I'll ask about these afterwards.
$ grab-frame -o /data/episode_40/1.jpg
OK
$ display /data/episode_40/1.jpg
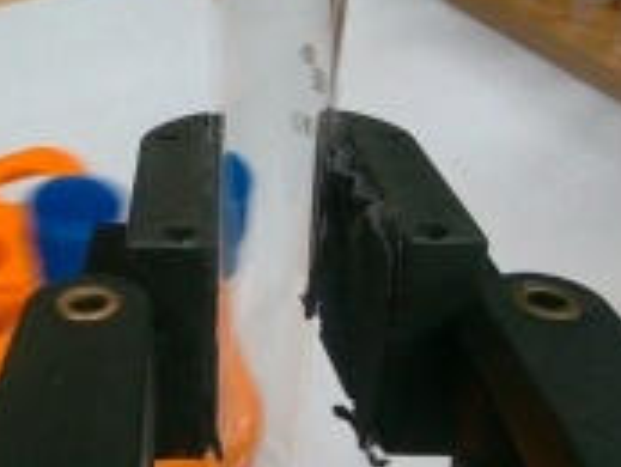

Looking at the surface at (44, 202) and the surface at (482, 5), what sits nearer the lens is the surface at (44, 202).
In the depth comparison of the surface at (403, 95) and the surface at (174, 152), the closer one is the surface at (174, 152).
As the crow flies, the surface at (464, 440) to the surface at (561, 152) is 30.1 cm.
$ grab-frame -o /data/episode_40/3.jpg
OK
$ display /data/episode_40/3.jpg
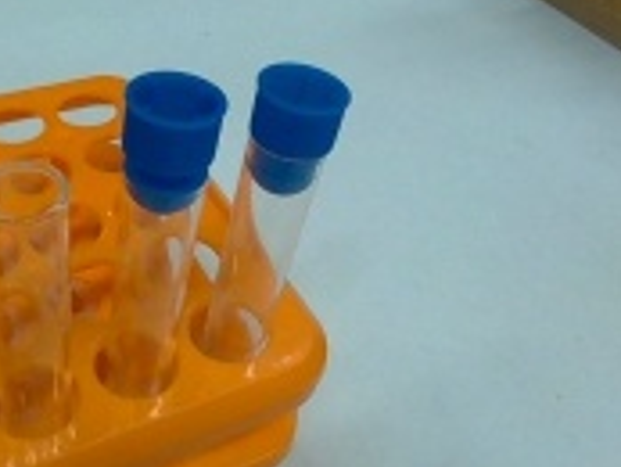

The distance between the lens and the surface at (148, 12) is 36.1 cm.
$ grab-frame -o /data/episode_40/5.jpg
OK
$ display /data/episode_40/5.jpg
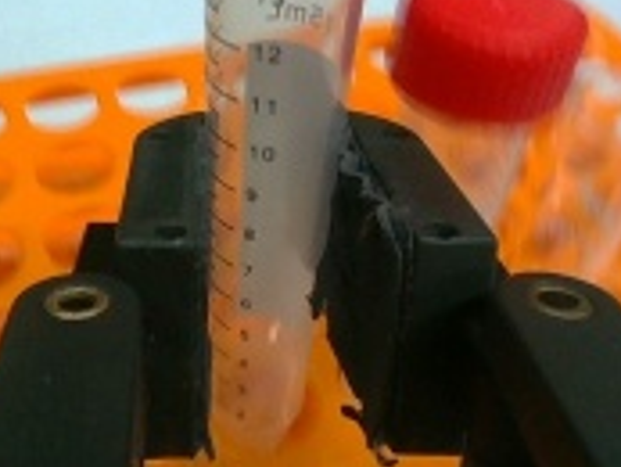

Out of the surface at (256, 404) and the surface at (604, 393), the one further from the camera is the surface at (256, 404).
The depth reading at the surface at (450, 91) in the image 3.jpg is 35.6 cm.
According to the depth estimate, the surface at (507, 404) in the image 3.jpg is 24.2 cm from the camera.
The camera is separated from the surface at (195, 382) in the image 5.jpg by 8.2 cm.
